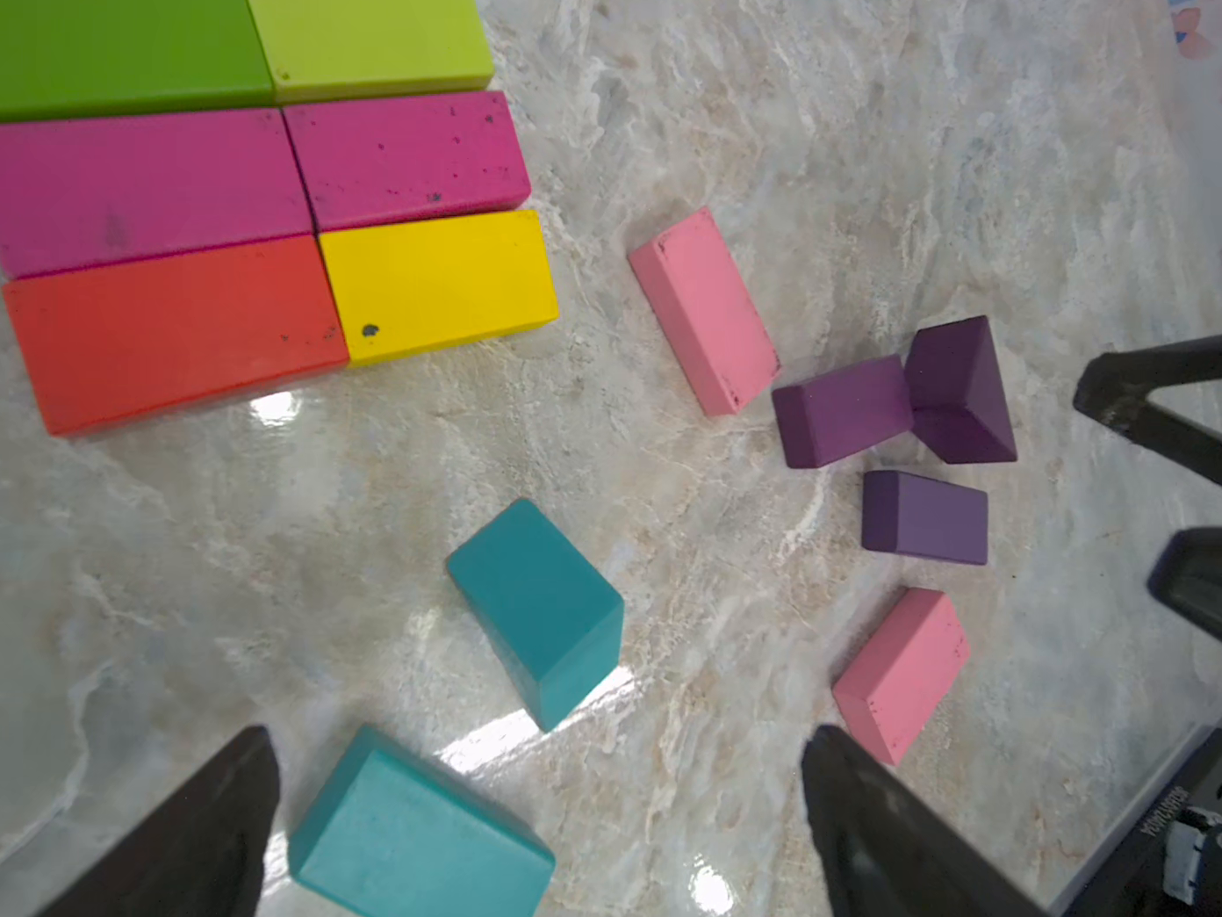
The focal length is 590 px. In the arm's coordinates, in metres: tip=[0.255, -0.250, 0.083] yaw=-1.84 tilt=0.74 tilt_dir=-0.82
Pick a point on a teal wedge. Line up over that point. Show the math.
Teal wedge: pixel (535, 609)
Going straight down, the gripper lands at: (429, 650)
Offset right in the picture ≈ 0.023 m
Offset up in the picture ≈ 0.011 m
Picture right, in the arm's axes = (cos(yaw), sin(yaw)) = (cos(-1.84), sin(-1.84)) = (-0.266, -0.964)
Picture up, in the arm's axes = (-sin(yaw), cos(yaw)) = (0.964, -0.266)
Move = offset right × picture right + offset up × picture up = 0.023 × (-0.266, -0.964) + 0.011 × (0.964, -0.266) = (0.004, -0.025) m
Goal = tip + move = (0.255, -0.250) + (0.004, -0.025) = (0.259, -0.275) m
Length of the move = √(0.004² + (-0.025)²) = 0.025 m
Lined up before the move (within 0.02 m)? 0.025 ≥ 0.02, so no
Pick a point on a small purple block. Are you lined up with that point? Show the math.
Small purple block: pixel (921, 516)
Going straight down, the gripper lands at: (429, 650)
Offset right in the picture ≈ 0.191 m
Offset up in the picture ≈ 0.031 m
Picture right, in the arm's axes = (cos(yaw), sin(yaw)) = (cos(-1.84), sin(-1.84)) = (-0.266, -0.964)
Picture up, in the arm's axes = (-sin(yaw), cos(yaw)) = (0.964, -0.266)
Move = offset right × picture right + offset up × picture up = 0.191 × (-0.266, -0.964) + 0.031 × (0.964, -0.266) = (-0.021, -0.192) m
Goal = tip + move = (0.255, -0.250) + (-0.021, -0.192) = (0.234, -0.442) m
Length of the move = √((-0.021)² + (-0.192)²) = 0.193 m
Lined up (within 0.02 m)? 0.193 ≥ 0.02, so no
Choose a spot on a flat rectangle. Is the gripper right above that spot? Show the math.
Flat rectangle: pixel (262, 180)
Going straight down, the gripper lands at: (429, 650)
Offset right in the picture ≈ -0.047 m
Offset up in the picture ≈ 0.105 m
Picture right, in the arm's axes = (cos(yaw), sin(yaw)) = (cos(-1.84), sin(-1.84)) = (-0.266, -0.964)
Picture up, in the arm's axes = (-sin(yaw), cos(yaw)) = (0.964, -0.266)
Move = offset right × picture right + offset up × picture up = -0.047 × (-0.266, -0.964) + 0.105 × (0.964, -0.266) = (0.114, 0.017) m
Goal = tip + move = (0.255, -0.250) + (0.114, 0.017) = (0.369, -0.233) m
Length of the move = √(0.114² + 0.017²) = 0.115 m
Lined up (within 0.02 m)? 0.115 ≥ 0.02, so no
